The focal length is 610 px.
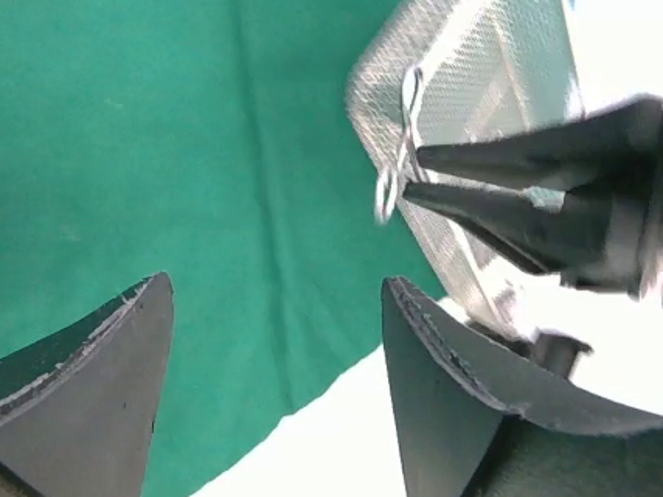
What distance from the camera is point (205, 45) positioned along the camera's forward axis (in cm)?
36.5

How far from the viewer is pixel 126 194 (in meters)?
0.351

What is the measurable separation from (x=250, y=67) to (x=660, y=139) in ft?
0.832

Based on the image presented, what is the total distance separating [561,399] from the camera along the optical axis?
0.078 metres

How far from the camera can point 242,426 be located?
477 mm

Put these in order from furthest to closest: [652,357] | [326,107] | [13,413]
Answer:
[652,357] > [326,107] > [13,413]

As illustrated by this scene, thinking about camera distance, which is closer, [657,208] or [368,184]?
[657,208]

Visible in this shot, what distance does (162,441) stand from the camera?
419mm

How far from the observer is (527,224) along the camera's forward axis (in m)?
0.260

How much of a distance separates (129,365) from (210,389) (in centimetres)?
34.3

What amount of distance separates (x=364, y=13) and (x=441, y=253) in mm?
232

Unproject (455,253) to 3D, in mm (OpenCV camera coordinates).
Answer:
(111, 4, 556)

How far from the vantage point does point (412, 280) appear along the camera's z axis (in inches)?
24.11

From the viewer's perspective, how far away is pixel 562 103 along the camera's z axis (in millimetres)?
673

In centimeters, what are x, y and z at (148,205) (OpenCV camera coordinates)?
(-11.1, -2.6, 36.4)

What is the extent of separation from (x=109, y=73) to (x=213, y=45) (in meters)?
0.073

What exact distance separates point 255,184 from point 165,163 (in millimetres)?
76

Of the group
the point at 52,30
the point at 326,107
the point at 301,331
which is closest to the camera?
the point at 52,30

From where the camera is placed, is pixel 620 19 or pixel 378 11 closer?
pixel 378 11

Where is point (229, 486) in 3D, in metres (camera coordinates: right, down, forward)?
(-0.081, 0.187, 0.484)

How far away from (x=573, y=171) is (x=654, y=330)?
76.4 centimetres

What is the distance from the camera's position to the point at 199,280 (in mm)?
409

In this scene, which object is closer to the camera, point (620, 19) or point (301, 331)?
point (301, 331)
